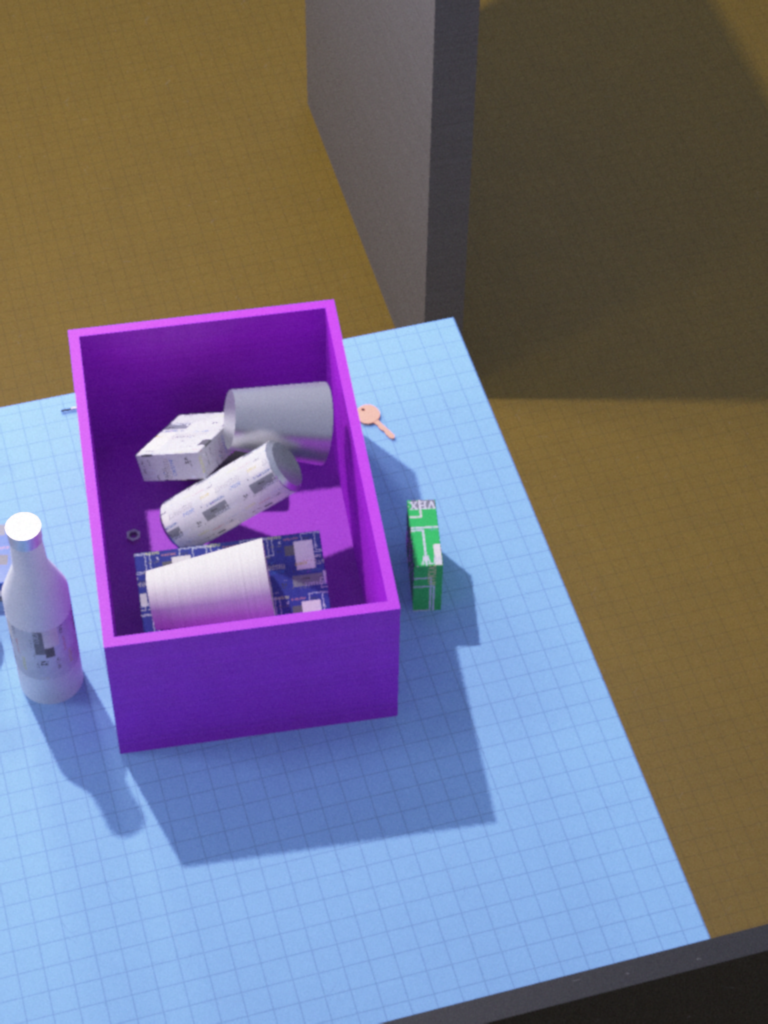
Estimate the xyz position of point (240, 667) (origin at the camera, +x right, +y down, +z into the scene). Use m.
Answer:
(-0.128, 0.138, 1.991)

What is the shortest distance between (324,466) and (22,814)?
0.488 m

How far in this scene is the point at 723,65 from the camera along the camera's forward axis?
4043 mm

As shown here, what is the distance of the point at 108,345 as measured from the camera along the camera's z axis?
2.179 metres

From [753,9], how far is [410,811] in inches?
99.10

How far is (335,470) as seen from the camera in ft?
7.472

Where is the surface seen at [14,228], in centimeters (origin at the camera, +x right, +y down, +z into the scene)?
(-62.1, -47.6, 376.5)

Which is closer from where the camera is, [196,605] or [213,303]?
[196,605]

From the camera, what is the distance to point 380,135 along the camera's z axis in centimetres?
342.7

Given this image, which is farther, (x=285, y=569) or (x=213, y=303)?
(x=213, y=303)

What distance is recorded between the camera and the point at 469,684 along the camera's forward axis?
2.119m

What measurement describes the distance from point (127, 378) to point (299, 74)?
1.914m

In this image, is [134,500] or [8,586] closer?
[8,586]

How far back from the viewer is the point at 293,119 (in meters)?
3.942

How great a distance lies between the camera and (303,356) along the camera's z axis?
223.9cm

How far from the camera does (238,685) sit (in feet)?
6.603

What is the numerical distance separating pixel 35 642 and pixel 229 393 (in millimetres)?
298
